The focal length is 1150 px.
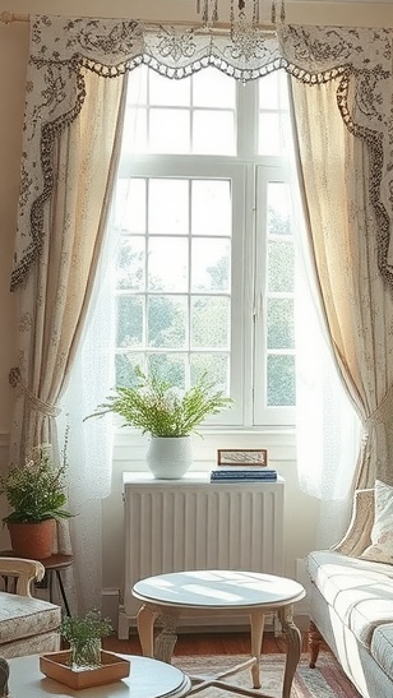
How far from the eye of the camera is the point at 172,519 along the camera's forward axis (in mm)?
5729

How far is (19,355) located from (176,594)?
1.96 m

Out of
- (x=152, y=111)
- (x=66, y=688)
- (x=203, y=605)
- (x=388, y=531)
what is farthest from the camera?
(x=152, y=111)

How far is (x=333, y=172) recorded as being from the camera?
5864 millimetres

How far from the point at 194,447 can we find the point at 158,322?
681 millimetres

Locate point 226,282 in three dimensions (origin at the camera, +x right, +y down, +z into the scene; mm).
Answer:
(159, -348, 6088)

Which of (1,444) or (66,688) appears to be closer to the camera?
(66,688)

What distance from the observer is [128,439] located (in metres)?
6.00

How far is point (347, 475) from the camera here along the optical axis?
231 inches

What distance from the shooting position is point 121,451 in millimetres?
5994

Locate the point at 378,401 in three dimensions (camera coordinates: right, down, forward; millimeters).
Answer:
(927, 266, 5828)

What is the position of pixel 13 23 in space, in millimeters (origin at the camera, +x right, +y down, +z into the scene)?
(-903, -1609, 5856)

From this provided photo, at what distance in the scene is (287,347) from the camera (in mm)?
6093

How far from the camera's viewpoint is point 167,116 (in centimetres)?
609

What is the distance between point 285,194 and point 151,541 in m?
1.94

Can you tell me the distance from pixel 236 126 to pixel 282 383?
4.48ft

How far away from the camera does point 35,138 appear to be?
225 inches

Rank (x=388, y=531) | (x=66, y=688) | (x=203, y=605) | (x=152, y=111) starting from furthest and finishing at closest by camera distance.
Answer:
1. (x=152, y=111)
2. (x=388, y=531)
3. (x=203, y=605)
4. (x=66, y=688)

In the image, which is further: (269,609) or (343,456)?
(343,456)

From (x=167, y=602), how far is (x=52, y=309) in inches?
81.9

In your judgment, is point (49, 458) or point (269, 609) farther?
point (49, 458)

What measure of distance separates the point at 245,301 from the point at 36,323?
110 centimetres

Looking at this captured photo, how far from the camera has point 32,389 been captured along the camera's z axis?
5.71 metres
